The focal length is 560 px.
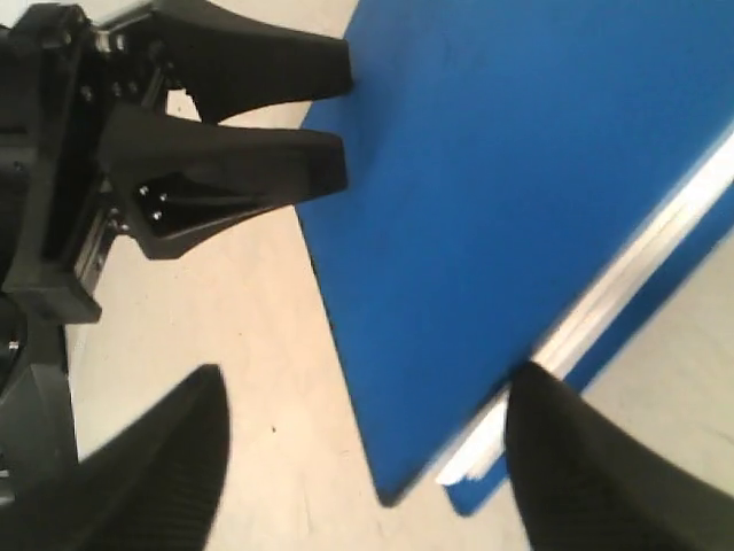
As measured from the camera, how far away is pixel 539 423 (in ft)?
0.298

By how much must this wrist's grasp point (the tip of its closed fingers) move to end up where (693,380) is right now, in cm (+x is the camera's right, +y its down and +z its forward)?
(8.4, 0.1, 2.6)

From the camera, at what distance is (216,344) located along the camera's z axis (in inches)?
12.50

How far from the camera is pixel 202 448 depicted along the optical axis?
0.092 meters

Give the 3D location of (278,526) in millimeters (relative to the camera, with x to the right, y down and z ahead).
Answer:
(-38, 120, 250)

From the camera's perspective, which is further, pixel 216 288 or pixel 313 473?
pixel 216 288

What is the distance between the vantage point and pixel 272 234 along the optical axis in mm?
299

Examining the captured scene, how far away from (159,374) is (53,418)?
0.191 meters

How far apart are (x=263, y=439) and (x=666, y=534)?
0.763ft

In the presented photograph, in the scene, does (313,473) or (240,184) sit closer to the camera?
(240,184)

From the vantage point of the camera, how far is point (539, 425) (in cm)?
9.0

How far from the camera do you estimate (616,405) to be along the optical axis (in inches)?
6.24

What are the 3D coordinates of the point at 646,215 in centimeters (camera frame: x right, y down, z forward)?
(4.7, -0.6, 9.5)

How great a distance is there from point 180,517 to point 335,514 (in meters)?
0.159

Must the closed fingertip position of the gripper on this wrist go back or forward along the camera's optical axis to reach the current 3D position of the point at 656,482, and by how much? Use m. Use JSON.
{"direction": "back", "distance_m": 0.047}

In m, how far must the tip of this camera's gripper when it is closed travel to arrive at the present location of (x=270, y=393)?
0.164

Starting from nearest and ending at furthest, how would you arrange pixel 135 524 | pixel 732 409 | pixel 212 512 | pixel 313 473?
pixel 135 524 < pixel 212 512 < pixel 732 409 < pixel 313 473

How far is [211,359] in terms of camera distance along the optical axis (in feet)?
1.041

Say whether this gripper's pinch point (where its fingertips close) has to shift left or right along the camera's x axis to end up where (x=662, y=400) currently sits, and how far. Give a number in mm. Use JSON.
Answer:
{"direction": "right", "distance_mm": 79}

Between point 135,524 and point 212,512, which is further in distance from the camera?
point 212,512

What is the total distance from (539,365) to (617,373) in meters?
0.065

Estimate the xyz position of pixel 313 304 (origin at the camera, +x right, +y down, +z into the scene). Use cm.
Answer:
(-2.4, 2.5, 26.3)

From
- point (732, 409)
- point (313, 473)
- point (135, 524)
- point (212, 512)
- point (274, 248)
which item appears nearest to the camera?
point (135, 524)

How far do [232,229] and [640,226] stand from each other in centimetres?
26.6

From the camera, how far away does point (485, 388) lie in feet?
0.363

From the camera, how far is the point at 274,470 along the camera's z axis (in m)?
0.259
